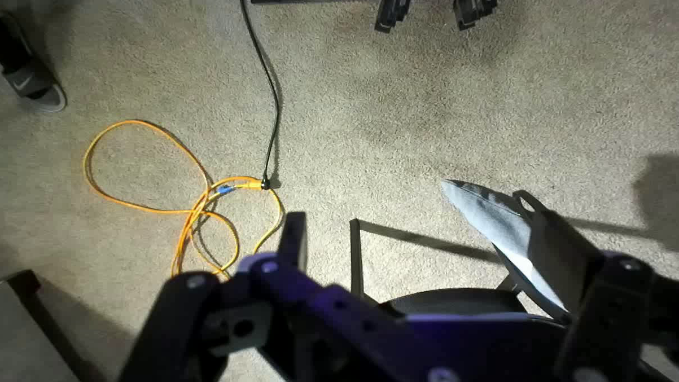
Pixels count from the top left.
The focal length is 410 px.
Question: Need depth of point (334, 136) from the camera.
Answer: 1.31 m

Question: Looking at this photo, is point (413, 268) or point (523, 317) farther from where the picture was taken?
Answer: Point (413, 268)

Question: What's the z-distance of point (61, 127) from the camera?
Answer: 1.35 m

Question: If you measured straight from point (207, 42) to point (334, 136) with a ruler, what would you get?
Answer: 0.48 m

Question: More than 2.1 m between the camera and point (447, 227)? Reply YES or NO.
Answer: NO

